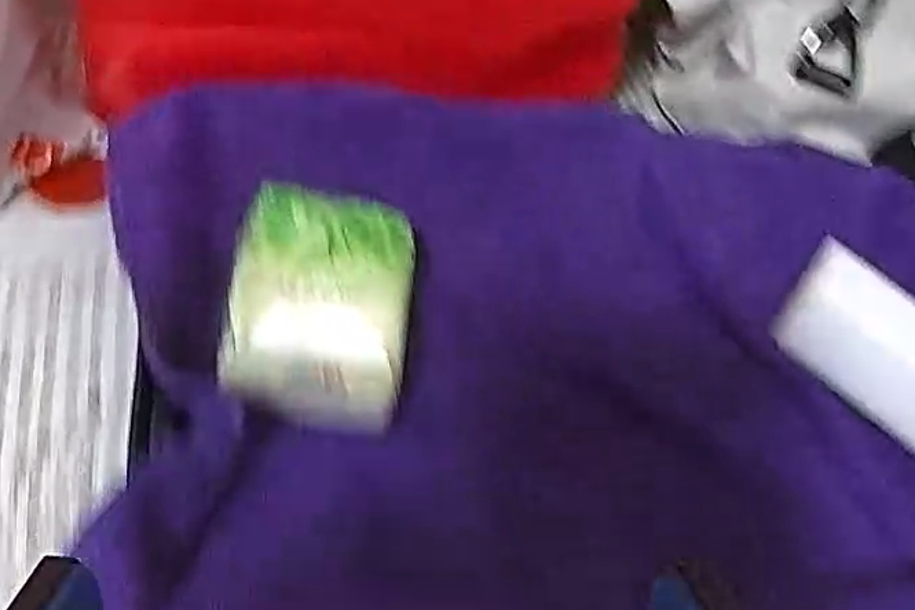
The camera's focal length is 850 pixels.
Question: 0.04 metres wide hole, the green tissue pack near <324, 269> pass or not
(Y/N)
Answer: N

Question: What's the camera depth reading for the white sponge block near <852, 325>?
Answer: 0.284 metres

